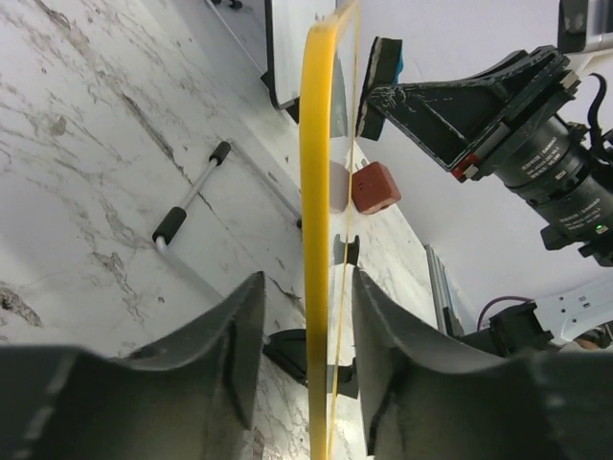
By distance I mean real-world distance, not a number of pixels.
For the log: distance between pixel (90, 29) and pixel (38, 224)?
15.8 centimeters.
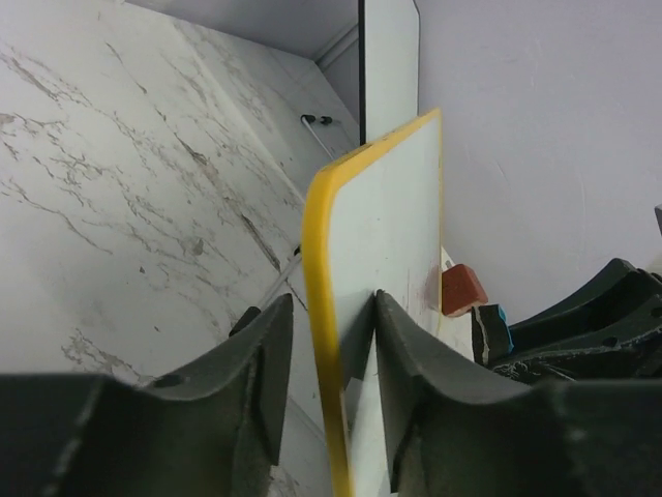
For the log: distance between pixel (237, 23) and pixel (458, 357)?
51.3 centimeters.
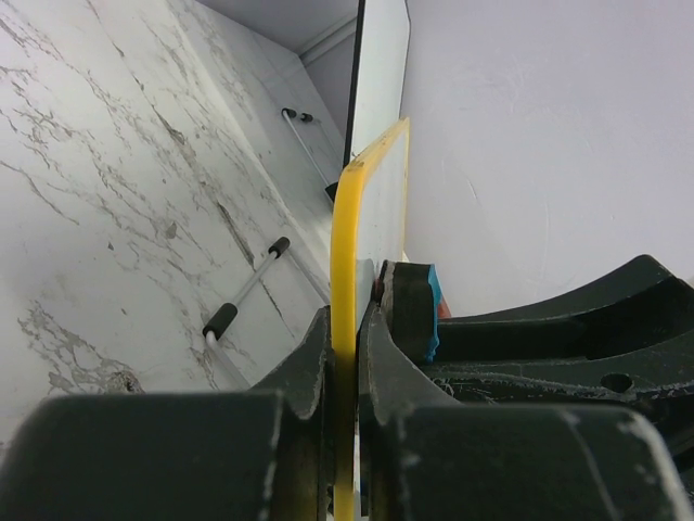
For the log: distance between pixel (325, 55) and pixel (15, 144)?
65.0 centimeters.
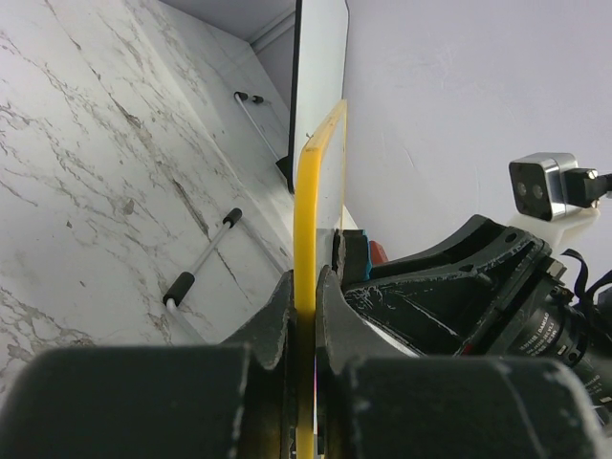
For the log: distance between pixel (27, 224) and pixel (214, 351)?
18.8 centimeters.
